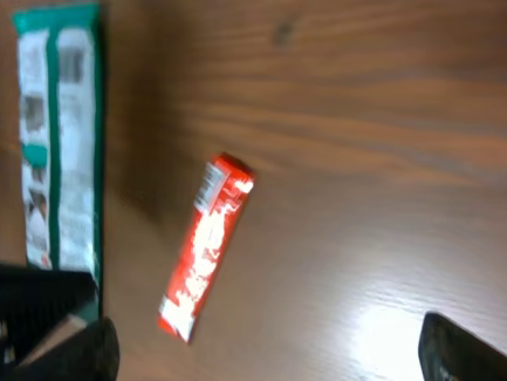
Which side edge, left or right, would the mint wipes pack located at (61, 121) leave the frame through if it took the longest horizontal path out?
Right
Starting at the middle of the photo, does the path to the mint wipes pack located at (61, 121) head towards or away from the left border?
Towards
